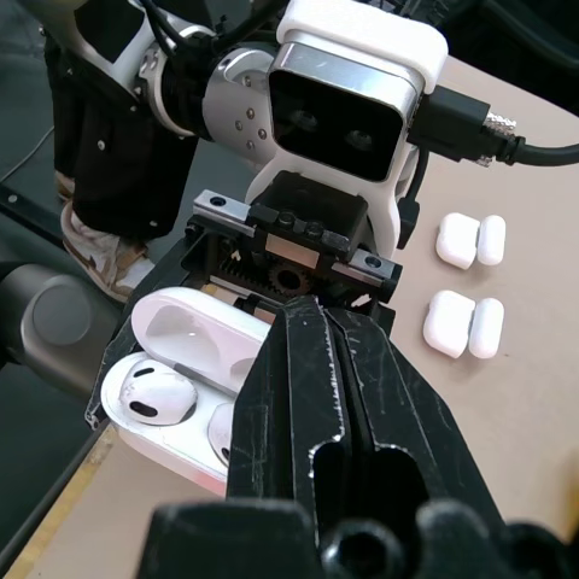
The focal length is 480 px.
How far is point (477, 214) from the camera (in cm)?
44.4
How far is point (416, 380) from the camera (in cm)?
6.9
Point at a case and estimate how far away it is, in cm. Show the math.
Location: (181, 362)
Opposite edges: (154, 460), (220, 300)
Span in pixels = √((220 - 154)² + (460 - 300)²) = 173 px
Actual span ≈ 4.0 cm
Distance = focal length · actual span / span in pixels = 480 · 4.0 / 173 = 11.1 cm
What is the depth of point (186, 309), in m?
0.110
